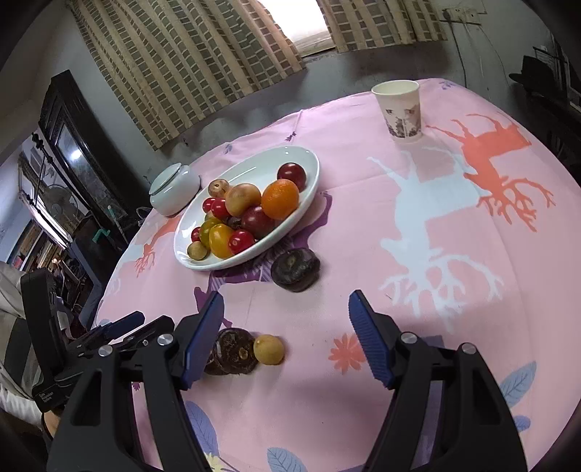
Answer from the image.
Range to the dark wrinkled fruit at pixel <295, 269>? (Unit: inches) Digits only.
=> 8.0
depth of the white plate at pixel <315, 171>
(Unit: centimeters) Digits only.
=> 28.5
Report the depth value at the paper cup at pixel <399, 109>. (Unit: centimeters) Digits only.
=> 23.6
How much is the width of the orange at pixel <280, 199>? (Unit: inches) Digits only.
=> 1.7
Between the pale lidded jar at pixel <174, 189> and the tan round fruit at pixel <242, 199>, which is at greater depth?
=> pale lidded jar
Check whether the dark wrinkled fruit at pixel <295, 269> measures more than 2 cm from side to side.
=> Yes
